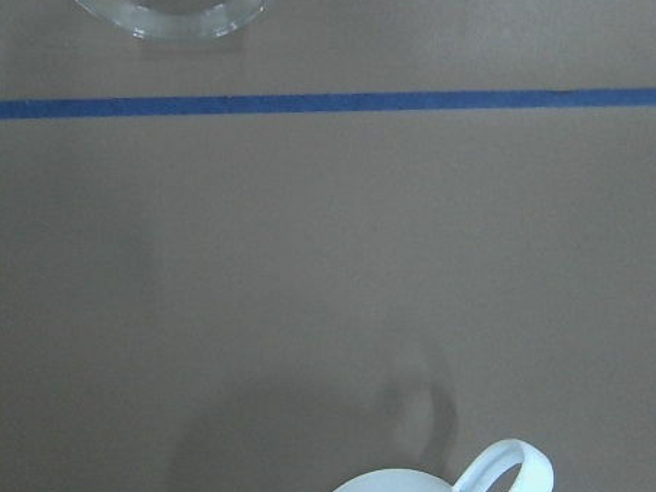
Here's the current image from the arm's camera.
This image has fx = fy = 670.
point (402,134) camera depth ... 35cm
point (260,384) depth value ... 33cm
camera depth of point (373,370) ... 34cm
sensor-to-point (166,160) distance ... 34cm
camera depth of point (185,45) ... 34cm
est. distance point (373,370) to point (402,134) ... 12cm
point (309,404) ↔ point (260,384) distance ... 3cm
